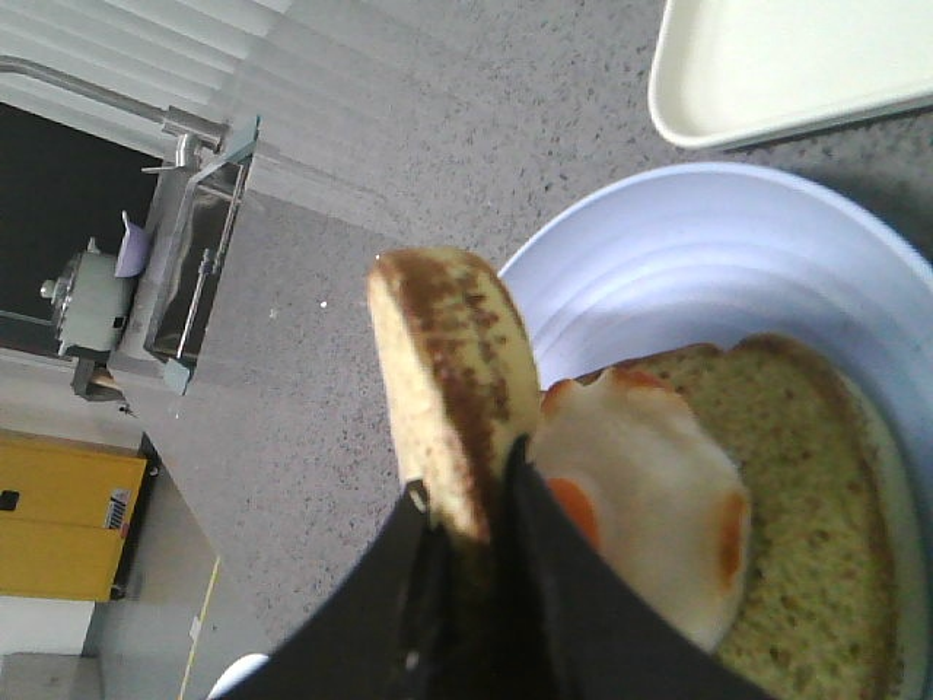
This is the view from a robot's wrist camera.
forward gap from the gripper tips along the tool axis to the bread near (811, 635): 1.8 centimeters
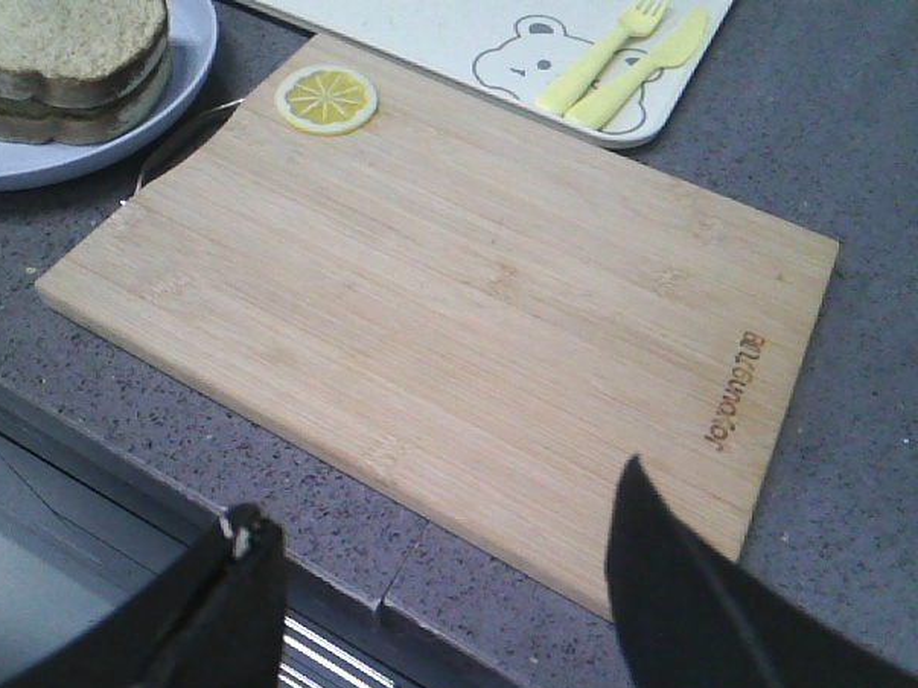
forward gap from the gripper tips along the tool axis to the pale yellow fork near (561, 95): 38.7 centimeters
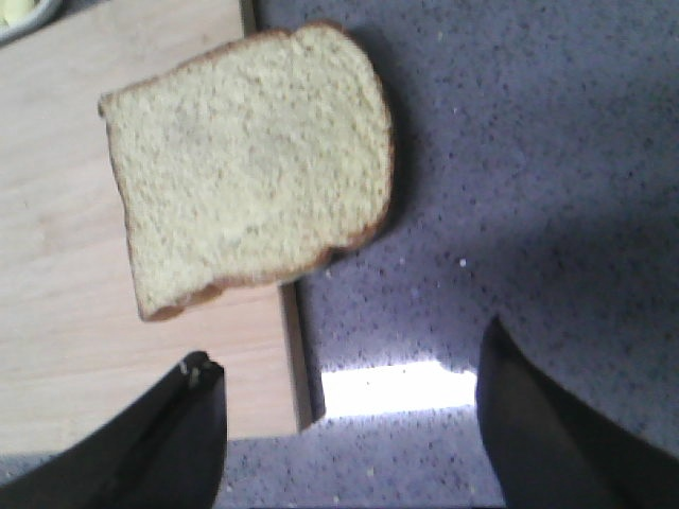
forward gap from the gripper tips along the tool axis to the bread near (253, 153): 14.7 centimeters
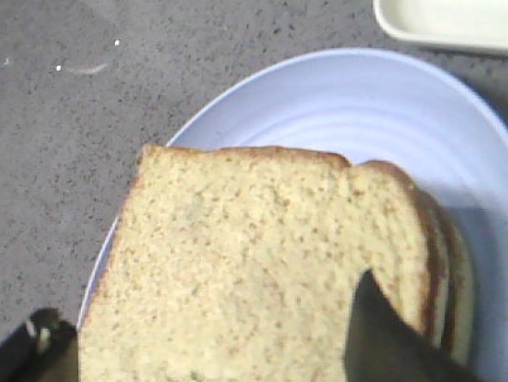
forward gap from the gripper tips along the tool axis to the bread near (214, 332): 8.7 centimeters
